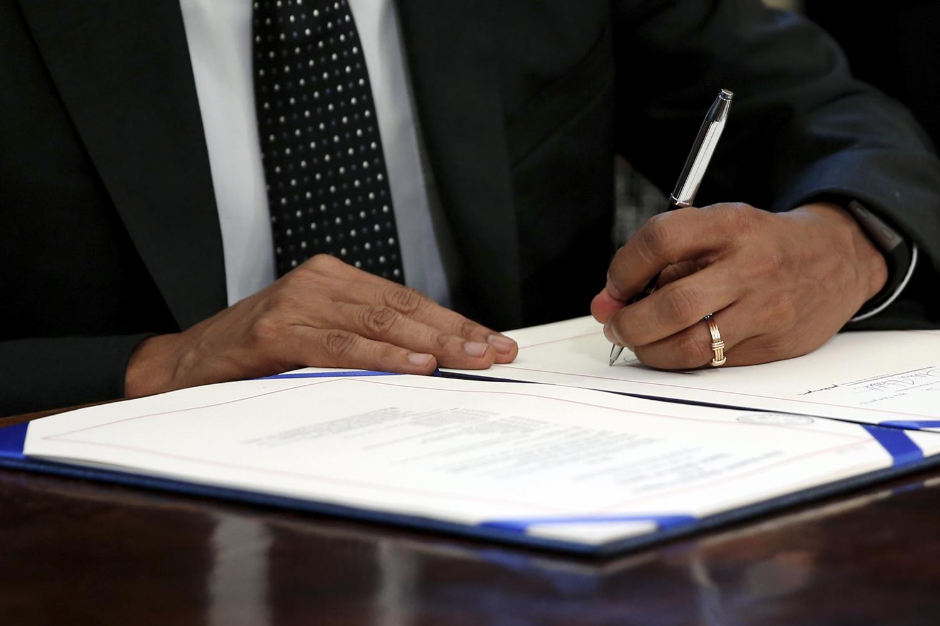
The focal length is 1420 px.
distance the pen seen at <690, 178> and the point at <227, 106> 0.295 metres
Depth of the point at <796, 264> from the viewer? 0.640 metres
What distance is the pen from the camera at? 0.625 metres
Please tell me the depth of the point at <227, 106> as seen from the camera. 0.798 metres
